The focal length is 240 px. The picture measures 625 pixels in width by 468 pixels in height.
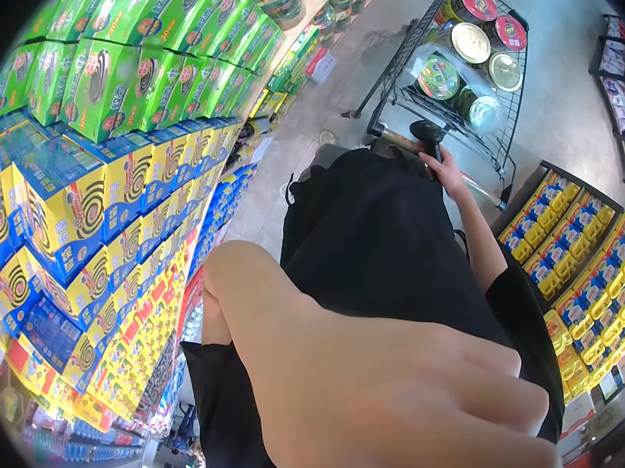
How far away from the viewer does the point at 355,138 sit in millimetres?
1358

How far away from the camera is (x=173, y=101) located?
1.053 feet

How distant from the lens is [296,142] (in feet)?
4.575

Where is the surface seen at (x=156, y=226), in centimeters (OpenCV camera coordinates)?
(-34.1, -1.8, 44.7)

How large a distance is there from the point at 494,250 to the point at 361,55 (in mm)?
1306

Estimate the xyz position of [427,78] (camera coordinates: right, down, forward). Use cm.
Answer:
(34.0, -48.0, 55.8)

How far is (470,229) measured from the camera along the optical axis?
0.408 metres

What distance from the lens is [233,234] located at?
1740 millimetres

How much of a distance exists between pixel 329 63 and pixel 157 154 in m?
0.975

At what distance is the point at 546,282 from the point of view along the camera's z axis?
2.896 feet

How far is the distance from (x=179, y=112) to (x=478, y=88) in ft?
2.700

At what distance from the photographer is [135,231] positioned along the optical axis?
0.368 m

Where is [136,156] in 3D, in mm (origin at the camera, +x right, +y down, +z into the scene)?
(-253, -113, 265)

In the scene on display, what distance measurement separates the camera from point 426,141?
0.484 m

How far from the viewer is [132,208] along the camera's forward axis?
1.069ft
